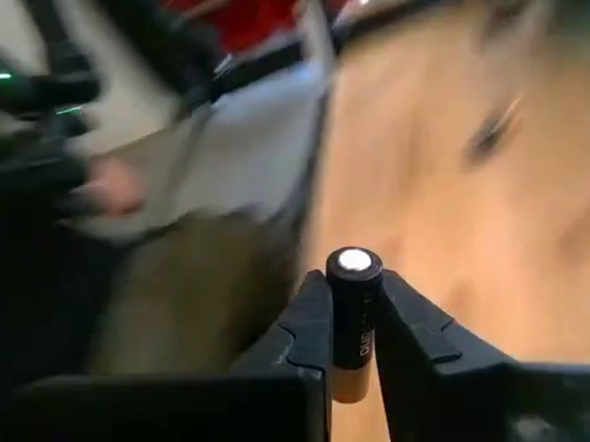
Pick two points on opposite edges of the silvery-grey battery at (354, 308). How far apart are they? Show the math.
Actual span: about 3.2 cm
Endpoints: (354, 247), (354, 368)
Apparent span = 368 - 247 = 121 px
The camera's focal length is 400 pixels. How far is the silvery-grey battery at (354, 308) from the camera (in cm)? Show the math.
Distance from the camera = focal length * actual span / apparent span = 400 * 3.2 / 121 = 10.6 cm
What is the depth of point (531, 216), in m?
0.334
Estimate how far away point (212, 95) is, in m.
0.771
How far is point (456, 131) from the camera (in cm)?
43.2
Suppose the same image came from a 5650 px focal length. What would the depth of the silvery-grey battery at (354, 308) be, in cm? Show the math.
Distance from the camera = focal length * actual span / apparent span = 5650 * 3.2 / 121 = 149.4 cm
